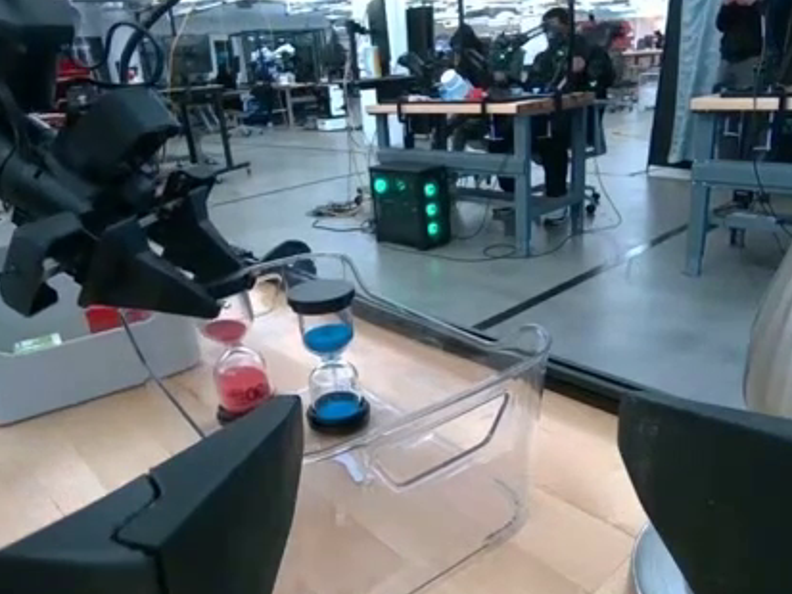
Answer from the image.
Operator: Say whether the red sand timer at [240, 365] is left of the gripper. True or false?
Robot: True.
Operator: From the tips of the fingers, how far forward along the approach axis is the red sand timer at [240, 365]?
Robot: 0.299 m.
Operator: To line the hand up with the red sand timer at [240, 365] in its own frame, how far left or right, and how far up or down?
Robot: 0.130 m to the left, then 0.128 m down.
